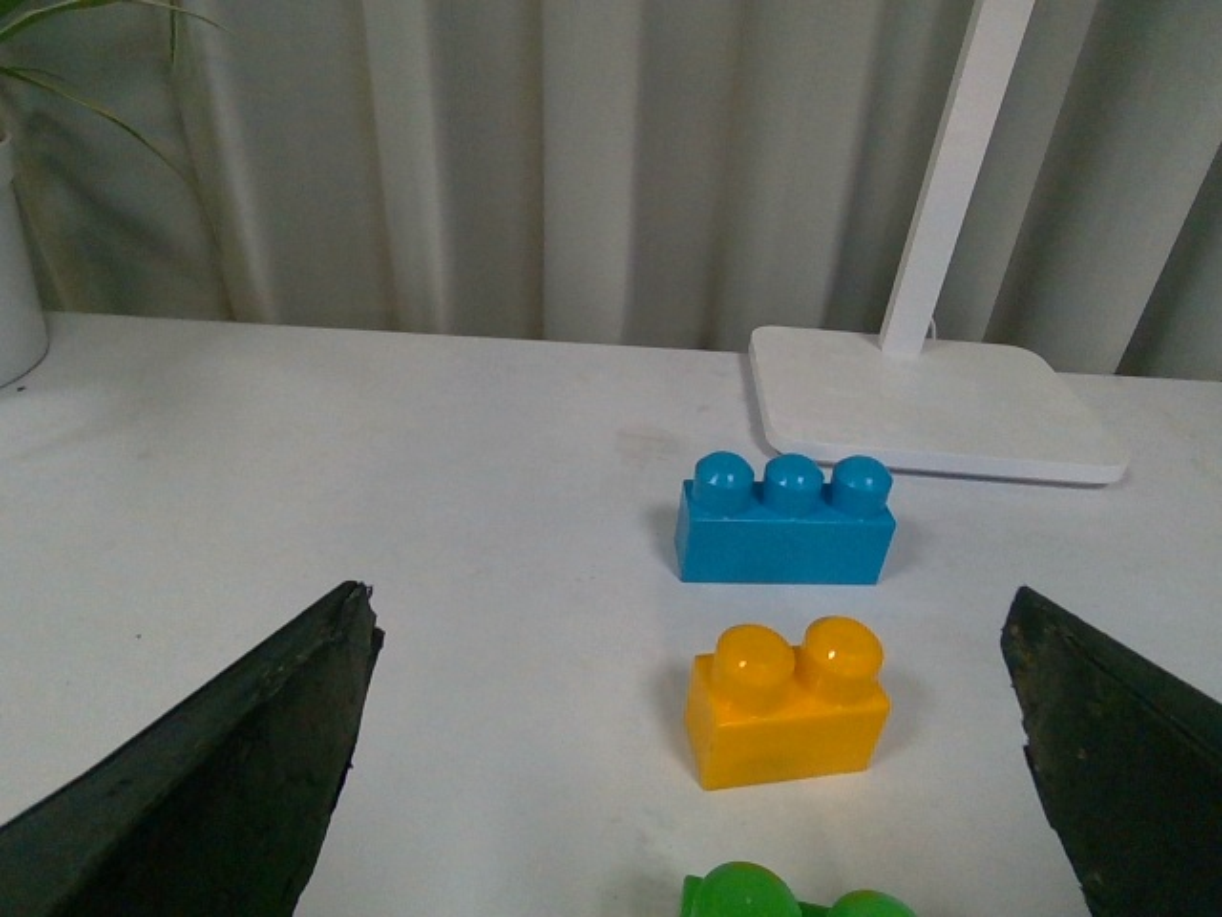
1. Measured side to side, is the yellow block larger than 4.5 centimetres? True or false?
True
2. The blue brick — how wide is it in reality in centimeters?
Approximately 6.2 centimetres
3. Please tell me how long the blue brick is. Use centimeters.
Approximately 10.0 centimetres
4. I'd like to know which is nearer the camera: the blue brick or the yellow block.
The yellow block
